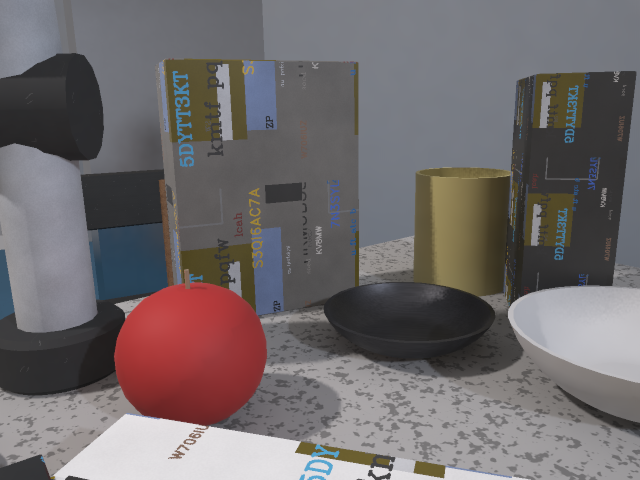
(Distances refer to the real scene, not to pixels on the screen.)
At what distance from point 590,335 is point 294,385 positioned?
0.20 metres

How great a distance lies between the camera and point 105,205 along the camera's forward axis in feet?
5.27

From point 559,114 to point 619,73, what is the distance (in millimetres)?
43

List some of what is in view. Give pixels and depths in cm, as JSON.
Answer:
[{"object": "box", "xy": [262, 176], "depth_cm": 42.0}, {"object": "bowl", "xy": [409, 318], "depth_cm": 42.1}]

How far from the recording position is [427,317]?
41.9 centimetres

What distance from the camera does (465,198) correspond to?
18.10 inches

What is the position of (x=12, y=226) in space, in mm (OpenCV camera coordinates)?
(-180, -8, 316)

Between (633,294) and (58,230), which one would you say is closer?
(58,230)

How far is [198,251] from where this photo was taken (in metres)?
0.41

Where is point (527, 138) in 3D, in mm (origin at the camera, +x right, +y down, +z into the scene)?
(149, -73, 388)

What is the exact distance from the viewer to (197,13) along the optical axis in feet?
7.14

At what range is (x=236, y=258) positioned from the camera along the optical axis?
16.78 inches

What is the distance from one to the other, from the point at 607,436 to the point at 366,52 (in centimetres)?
340.7

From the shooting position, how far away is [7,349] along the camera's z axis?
316mm

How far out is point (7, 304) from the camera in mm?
3005

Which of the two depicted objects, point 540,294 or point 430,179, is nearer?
point 540,294

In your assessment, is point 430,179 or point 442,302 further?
point 430,179

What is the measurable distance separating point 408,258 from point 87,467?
451mm
